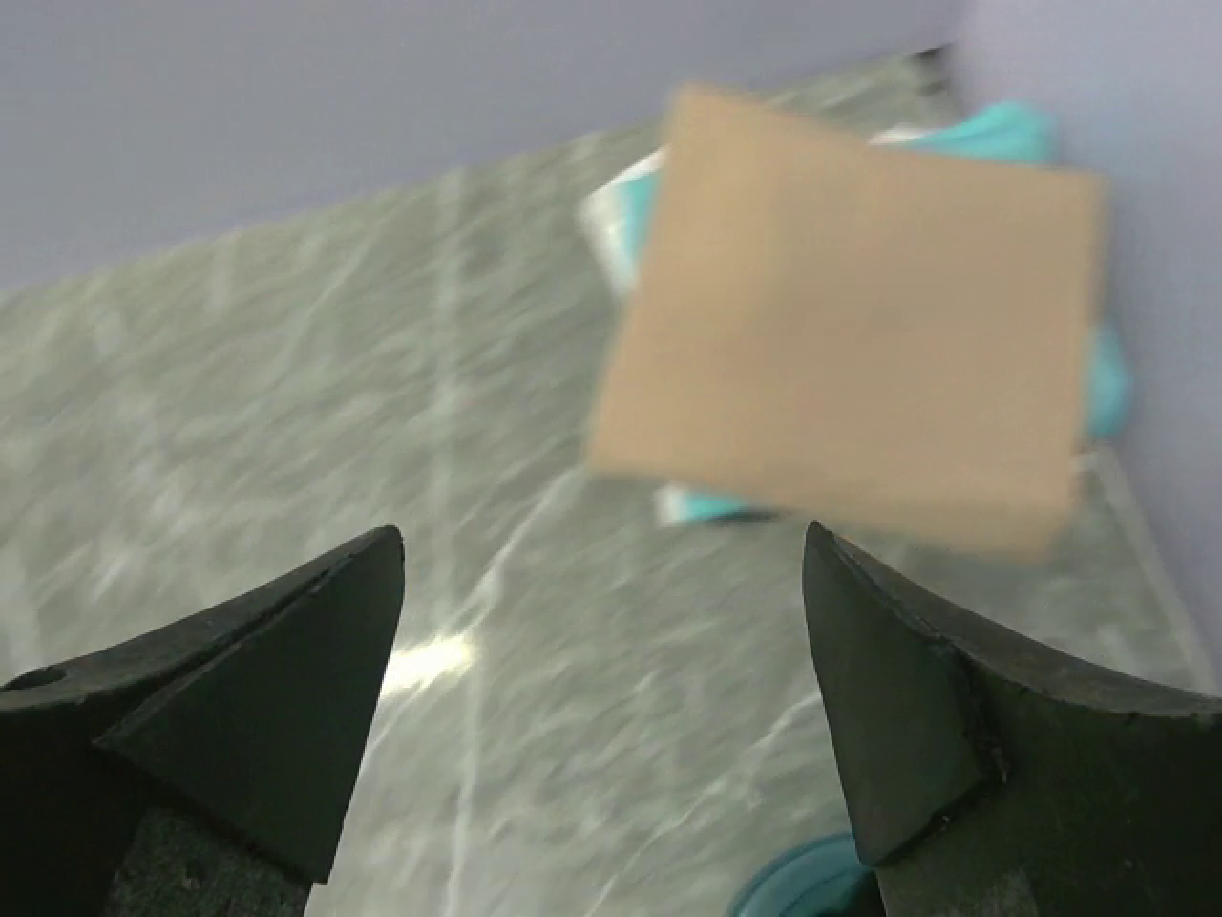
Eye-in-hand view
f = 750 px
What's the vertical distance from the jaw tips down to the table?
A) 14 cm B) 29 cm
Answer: B
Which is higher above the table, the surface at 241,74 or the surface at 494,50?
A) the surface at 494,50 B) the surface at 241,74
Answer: B
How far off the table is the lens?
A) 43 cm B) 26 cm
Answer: A
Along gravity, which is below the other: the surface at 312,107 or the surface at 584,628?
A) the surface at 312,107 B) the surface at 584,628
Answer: B
